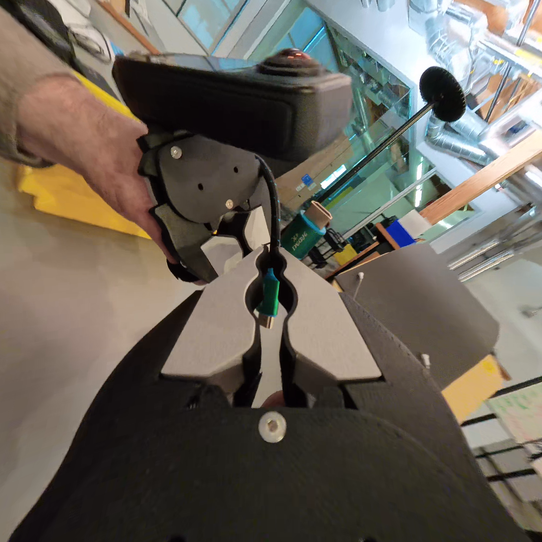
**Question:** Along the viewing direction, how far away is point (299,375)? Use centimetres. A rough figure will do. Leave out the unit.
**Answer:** 7

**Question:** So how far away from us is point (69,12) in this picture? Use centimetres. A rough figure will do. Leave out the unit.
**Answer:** 75

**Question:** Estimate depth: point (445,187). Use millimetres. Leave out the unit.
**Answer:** 4026

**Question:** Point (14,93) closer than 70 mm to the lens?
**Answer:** no

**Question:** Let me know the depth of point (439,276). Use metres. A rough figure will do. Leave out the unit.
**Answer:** 0.60

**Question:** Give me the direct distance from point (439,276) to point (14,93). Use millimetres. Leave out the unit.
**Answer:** 768

